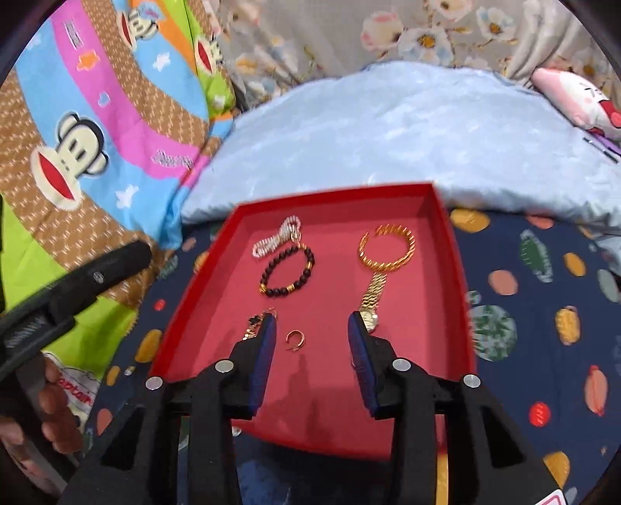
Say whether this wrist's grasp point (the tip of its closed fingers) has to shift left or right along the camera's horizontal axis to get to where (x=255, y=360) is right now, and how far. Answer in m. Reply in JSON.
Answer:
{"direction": "left", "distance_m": 0.022}

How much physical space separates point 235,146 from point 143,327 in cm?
44.6

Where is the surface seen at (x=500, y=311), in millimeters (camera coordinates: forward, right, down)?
(159, 165, 44)

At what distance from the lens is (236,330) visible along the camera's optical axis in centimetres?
23.0

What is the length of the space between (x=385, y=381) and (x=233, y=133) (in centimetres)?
75.4

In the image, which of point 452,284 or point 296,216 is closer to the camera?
point 452,284

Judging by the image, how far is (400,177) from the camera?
0.264 m

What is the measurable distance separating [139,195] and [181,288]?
0.246 m

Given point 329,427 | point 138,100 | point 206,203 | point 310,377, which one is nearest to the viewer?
point 329,427

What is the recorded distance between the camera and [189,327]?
0.700ft

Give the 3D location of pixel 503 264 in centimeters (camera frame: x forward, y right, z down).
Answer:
(18.5, 19.3, 0.3)

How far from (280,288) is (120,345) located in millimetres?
282

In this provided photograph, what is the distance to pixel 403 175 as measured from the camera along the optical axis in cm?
26.4

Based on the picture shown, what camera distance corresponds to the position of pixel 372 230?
0.264 metres

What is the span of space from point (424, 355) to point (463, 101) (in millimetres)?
645

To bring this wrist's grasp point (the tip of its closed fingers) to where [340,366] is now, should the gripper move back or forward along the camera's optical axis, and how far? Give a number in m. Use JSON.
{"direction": "forward", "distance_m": 0.050}

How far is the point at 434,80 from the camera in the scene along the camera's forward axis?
1.838 feet

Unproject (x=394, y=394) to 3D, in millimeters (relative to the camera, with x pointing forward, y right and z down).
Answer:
(66, 27, 43)

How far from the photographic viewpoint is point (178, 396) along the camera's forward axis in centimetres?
6.3

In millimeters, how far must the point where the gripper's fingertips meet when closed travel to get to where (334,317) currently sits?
85

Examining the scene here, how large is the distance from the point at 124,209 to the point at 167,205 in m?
0.117

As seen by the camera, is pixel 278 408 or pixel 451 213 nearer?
pixel 278 408

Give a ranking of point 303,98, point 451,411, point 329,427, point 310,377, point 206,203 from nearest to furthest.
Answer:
point 451,411
point 329,427
point 310,377
point 206,203
point 303,98

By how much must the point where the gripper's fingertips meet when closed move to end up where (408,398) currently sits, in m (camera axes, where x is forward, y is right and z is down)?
(-0.070, 0.027, 0.004)

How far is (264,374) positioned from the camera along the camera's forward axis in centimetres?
8.4

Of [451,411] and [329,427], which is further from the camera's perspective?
[329,427]

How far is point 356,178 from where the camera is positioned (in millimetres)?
287
